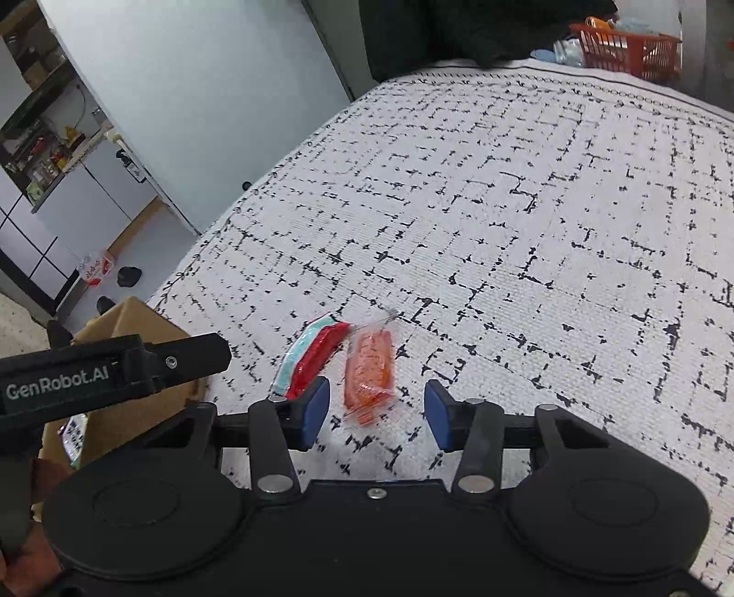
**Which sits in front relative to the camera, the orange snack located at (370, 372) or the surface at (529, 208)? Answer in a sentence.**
Checking the orange snack located at (370, 372) against the surface at (529, 208), the one with less depth is the orange snack located at (370, 372).

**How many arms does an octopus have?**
An octopus has eight arms.

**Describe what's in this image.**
A black two-fingered gripper is held over a table with a white, dark-speckled cloth, facing two small wrapped items, with a cardboard box to the left and a kitchen area in the background.

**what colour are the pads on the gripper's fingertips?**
The fingertip pads are dark blue.

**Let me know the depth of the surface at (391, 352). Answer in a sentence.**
The distance between the lens and the surface at (391, 352) is 21.6 cm.

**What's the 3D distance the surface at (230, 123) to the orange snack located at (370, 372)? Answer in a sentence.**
The surface at (230, 123) and the orange snack located at (370, 372) sit about 134.6 cm from each other.

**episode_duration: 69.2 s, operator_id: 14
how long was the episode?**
The episode lasted 69.2 s.

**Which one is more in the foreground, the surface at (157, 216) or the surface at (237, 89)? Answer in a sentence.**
In this photo, of the surface at (157, 216) and the surface at (237, 89), the one closer to the camera is the surface at (237, 89).

